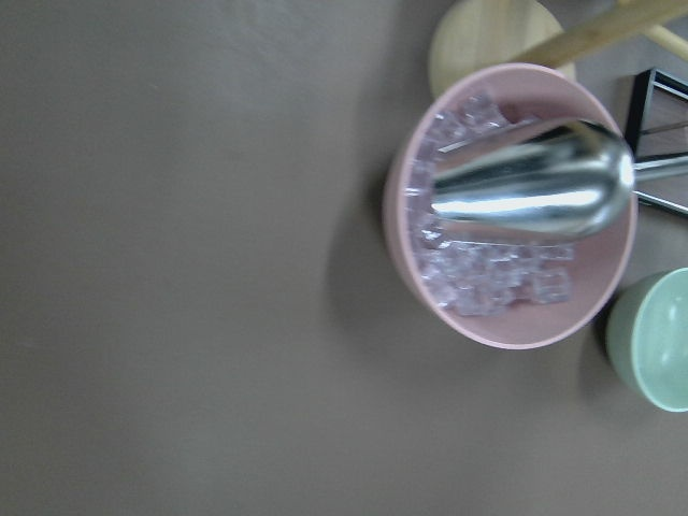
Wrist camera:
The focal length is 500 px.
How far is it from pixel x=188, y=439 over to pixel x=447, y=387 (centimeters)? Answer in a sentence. The real-world distance between pixel x=188, y=439 and pixel x=447, y=387 is approximately 21.8 centimeters.
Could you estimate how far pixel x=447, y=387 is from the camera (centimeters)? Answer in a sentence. Pixel x=447, y=387 is at a depth of 43.7 centimeters.
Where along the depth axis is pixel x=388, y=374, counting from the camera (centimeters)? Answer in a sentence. From the lens, pixel x=388, y=374 is about 41.8 centimeters away.
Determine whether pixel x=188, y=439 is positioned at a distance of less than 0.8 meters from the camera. yes
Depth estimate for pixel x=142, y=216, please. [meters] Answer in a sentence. From the viewpoint of this photo, pixel x=142, y=216 is 0.352 meters away.
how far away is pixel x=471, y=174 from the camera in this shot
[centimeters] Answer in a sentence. From the lens, pixel x=471, y=174 is about 35.2 centimeters away.
